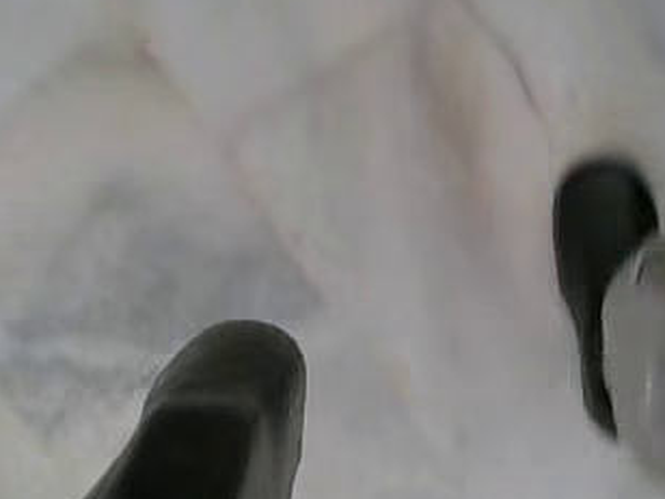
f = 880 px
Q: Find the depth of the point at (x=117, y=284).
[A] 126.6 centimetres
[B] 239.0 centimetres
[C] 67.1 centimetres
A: [C] 67.1 centimetres
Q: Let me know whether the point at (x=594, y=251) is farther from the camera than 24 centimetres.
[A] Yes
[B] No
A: [A] Yes
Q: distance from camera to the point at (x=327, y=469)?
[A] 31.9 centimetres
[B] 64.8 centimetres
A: [B] 64.8 centimetres
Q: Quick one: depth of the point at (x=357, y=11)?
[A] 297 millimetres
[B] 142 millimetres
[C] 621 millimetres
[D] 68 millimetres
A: [C] 621 millimetres
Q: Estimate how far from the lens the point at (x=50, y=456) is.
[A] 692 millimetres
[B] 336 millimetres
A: [A] 692 millimetres
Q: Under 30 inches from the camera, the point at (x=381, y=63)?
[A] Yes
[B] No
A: [A] Yes
